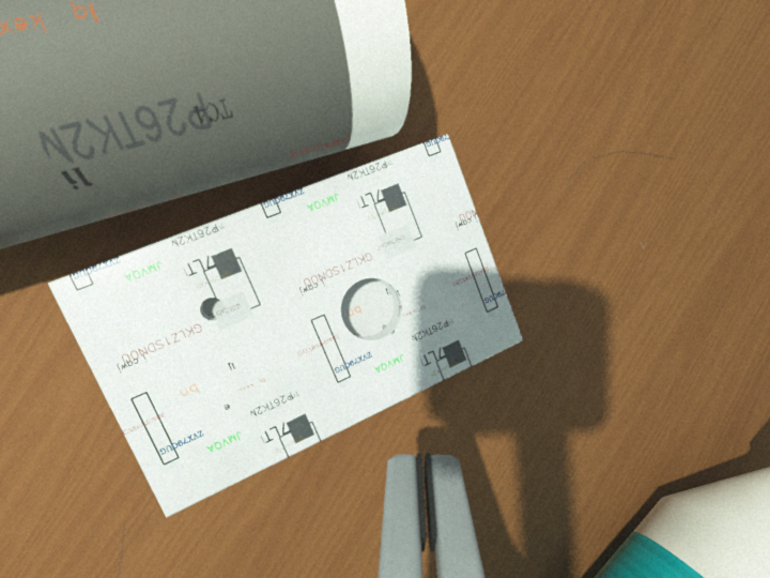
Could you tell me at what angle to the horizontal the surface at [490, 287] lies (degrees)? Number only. 0
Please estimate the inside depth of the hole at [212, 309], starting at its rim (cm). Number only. 0.7
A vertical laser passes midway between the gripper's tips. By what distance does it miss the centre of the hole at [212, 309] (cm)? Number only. 6.2
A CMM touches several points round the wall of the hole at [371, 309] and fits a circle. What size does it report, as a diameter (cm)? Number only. 1.8
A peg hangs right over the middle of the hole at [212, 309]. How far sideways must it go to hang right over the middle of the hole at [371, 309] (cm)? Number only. 4.4
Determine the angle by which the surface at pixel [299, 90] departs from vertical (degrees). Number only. 46
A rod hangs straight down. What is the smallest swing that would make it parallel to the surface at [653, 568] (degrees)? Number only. 1
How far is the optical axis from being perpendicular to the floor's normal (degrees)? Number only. 75
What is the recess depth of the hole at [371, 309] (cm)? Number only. 0.9
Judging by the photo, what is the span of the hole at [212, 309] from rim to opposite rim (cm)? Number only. 0.6
